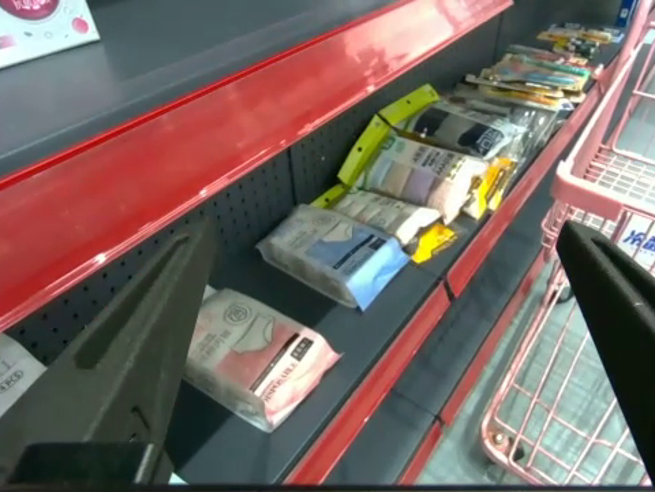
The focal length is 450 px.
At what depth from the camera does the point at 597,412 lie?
1.004 metres

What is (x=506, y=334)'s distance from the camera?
1.144m

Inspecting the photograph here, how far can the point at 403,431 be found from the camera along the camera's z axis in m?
0.903

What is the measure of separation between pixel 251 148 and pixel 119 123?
57 mm

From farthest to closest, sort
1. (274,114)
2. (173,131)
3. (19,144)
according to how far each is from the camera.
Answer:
1. (274,114)
2. (173,131)
3. (19,144)

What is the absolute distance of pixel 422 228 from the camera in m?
0.700

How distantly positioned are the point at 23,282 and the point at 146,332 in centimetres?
8.9

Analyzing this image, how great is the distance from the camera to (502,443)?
0.869 meters

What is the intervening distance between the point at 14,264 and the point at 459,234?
65.7 cm

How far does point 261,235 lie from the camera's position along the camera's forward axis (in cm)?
76.1

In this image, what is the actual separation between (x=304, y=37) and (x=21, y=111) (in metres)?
0.124

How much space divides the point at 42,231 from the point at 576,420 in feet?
3.760

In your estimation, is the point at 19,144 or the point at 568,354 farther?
the point at 568,354

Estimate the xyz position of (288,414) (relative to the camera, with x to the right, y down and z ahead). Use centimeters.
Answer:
(-4.4, 19.6, 51.8)

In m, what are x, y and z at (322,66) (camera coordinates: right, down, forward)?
(-0.002, -0.092, 0.232)

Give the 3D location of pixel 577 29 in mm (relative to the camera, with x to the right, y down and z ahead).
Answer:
(783, -677, 1358)

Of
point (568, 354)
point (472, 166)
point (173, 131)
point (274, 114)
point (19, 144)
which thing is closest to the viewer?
point (19, 144)

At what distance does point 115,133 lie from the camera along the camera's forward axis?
16.6 centimetres

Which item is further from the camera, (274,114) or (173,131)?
(274,114)

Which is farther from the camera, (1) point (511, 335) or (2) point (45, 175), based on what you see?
(1) point (511, 335)

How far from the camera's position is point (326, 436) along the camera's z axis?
0.517 metres

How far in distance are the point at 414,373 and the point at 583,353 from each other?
485mm

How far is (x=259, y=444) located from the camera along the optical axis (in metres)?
0.502
